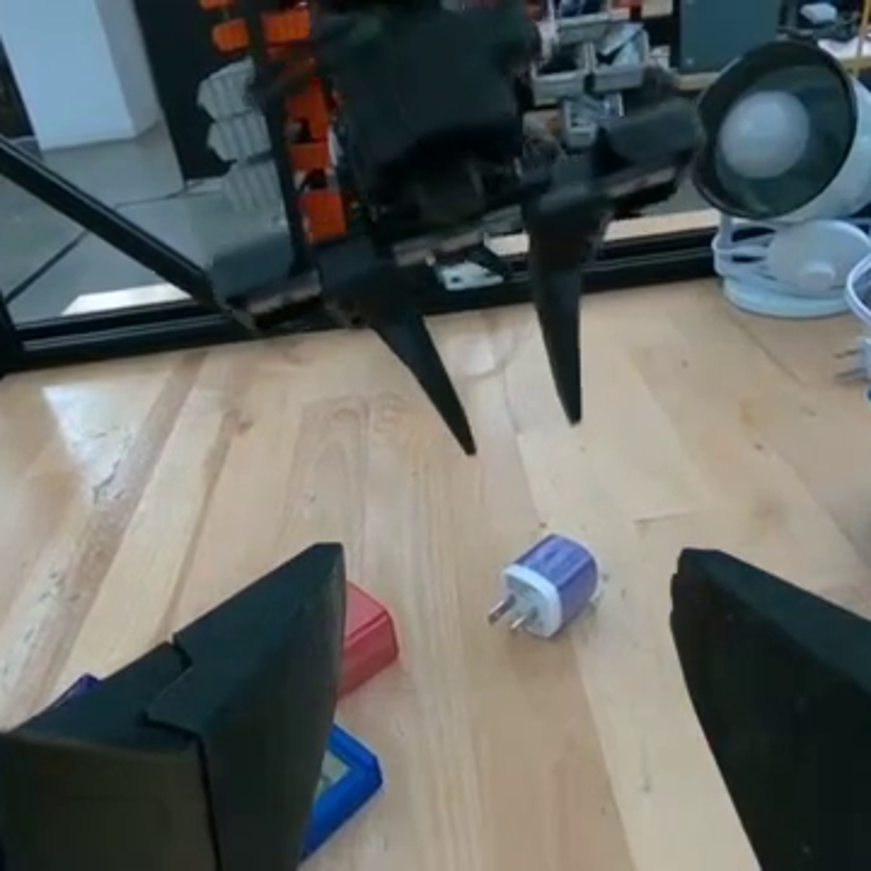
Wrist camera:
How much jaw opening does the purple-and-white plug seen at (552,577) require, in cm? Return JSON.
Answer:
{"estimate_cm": 4.1}
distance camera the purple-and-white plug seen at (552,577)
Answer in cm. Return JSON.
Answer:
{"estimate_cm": 33.4}
